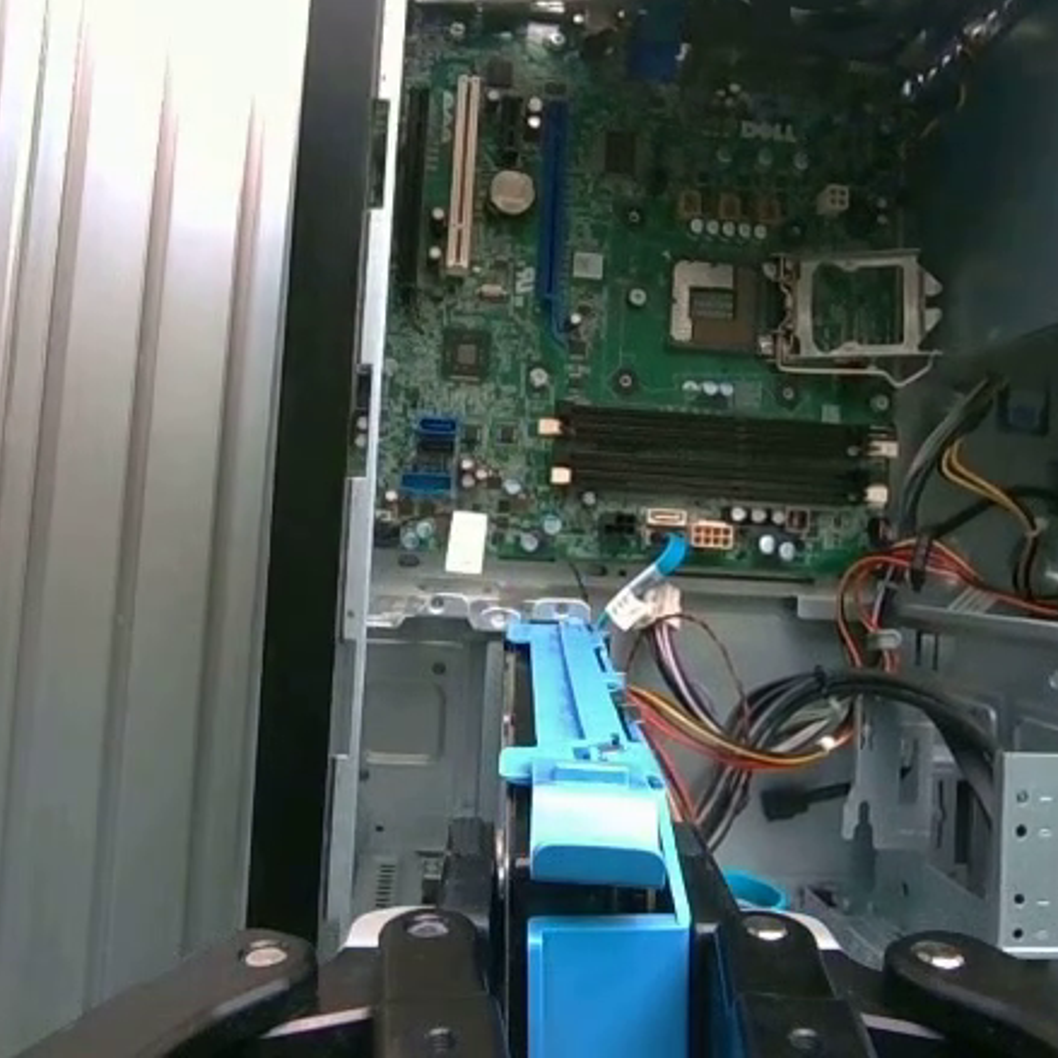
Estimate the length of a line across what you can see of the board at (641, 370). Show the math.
Real size ≈ 22.6 cm
Endpoints: (628, 560), (663, 60)
Apparent size = sqrt((663 - 628)^2 + (560 - 60)^2) = 501 px
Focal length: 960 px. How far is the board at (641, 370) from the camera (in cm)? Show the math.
Depth = focal length * real size / apparent size = 960 * 22.6 / 501 = 43.3 cm
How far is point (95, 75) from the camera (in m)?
0.43
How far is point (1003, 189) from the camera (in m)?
0.37
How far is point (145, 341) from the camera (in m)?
0.43
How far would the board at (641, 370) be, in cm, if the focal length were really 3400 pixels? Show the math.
Depth = focal length * real size / apparent size = 3400 * 22.6 / 501 = 153.4 cm
